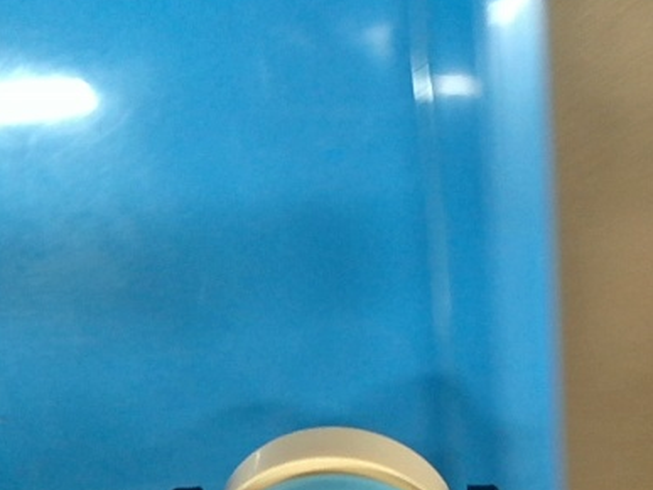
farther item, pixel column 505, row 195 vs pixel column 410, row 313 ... pixel column 410, row 313
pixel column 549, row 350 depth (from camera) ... 16.0 cm
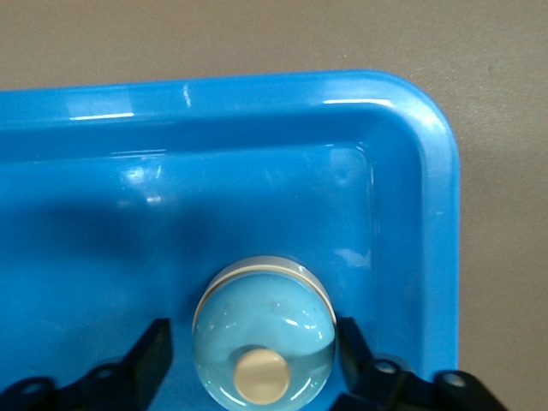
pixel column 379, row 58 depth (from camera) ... 14.6 cm
